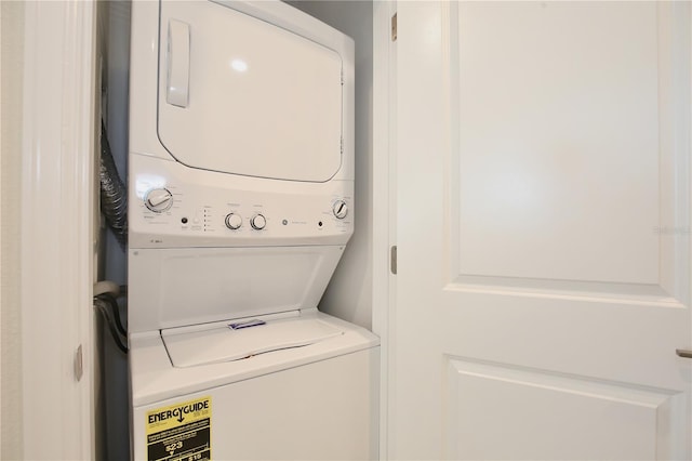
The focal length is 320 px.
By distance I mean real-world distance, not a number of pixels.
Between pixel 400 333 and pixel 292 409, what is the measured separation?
1.45 feet

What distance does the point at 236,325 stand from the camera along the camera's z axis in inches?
51.6

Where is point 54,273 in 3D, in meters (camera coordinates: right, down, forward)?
(-0.53, 0.08, 0.59)

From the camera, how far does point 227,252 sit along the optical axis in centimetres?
119

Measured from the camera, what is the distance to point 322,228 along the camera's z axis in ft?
4.40

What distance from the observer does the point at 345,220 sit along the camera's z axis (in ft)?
4.63

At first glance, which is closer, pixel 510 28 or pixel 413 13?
pixel 510 28

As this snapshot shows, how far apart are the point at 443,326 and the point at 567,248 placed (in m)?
0.44

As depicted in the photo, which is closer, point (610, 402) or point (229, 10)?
point (610, 402)

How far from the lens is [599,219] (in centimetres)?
88

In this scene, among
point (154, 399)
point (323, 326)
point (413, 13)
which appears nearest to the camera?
point (154, 399)

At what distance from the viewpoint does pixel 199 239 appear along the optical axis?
1.08m

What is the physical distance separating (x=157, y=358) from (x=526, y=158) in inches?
49.9

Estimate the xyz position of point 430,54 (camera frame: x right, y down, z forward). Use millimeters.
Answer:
(292, -604, 1114)

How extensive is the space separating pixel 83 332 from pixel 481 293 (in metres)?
1.04

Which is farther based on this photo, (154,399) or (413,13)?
(413,13)

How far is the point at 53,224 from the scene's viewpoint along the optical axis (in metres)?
0.59

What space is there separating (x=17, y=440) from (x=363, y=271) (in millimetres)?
1164

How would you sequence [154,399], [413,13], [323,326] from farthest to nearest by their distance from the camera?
[323,326]
[413,13]
[154,399]

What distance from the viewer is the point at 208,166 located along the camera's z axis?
108cm

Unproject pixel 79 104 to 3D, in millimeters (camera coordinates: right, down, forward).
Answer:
(-522, -247, 635)

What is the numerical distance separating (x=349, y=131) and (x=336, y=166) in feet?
0.58

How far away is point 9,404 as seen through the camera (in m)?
0.55
